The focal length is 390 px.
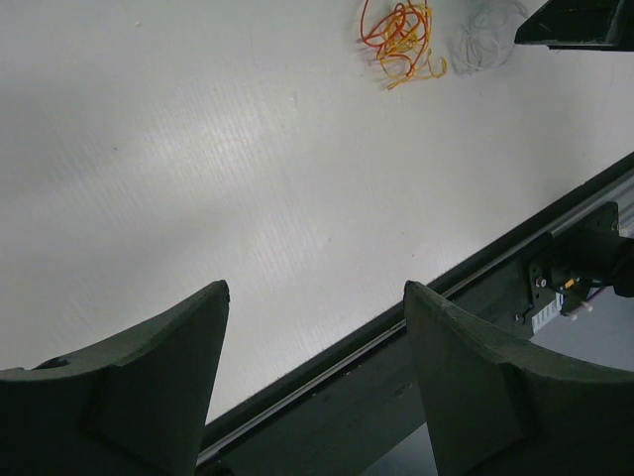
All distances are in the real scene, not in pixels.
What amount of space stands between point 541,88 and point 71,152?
47.5cm

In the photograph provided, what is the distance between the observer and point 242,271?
32.4 cm

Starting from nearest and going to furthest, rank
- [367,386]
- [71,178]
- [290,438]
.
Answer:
[71,178]
[290,438]
[367,386]

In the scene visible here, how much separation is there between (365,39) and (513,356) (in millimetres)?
315

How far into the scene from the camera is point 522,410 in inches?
2.51

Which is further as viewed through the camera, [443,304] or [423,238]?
[423,238]

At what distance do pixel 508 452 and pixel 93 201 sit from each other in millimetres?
278

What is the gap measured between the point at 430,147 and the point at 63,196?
0.316 m

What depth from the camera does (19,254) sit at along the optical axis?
0.820 feet

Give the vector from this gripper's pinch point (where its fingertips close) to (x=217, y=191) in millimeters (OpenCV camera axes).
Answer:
(-77, -57, 151)

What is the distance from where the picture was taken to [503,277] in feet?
1.570

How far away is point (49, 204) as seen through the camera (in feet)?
0.826

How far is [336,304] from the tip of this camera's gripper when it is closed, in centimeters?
23.0

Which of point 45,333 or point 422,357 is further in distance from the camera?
point 45,333

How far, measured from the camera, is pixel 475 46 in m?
0.386

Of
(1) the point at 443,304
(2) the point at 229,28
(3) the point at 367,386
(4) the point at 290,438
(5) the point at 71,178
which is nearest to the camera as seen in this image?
(1) the point at 443,304

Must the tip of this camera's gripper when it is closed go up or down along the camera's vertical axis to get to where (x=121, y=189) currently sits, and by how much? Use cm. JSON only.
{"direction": "up", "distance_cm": 5.5}

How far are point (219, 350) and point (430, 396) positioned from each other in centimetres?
7.2

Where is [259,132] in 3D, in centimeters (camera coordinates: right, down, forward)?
(-4.8, -8.8, 30.5)

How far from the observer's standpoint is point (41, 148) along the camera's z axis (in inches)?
9.58

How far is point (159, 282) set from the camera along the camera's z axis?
11.60 inches

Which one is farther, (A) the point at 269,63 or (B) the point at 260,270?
(B) the point at 260,270

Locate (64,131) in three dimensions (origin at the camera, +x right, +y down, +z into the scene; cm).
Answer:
(-16.4, -7.2, 24.7)

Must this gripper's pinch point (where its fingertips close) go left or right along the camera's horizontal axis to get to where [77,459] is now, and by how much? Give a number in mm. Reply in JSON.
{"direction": "left", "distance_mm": 38}

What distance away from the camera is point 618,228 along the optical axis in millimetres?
573

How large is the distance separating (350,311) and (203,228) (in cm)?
16.6

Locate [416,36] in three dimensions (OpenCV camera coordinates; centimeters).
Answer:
(8.7, -18.6, 34.5)
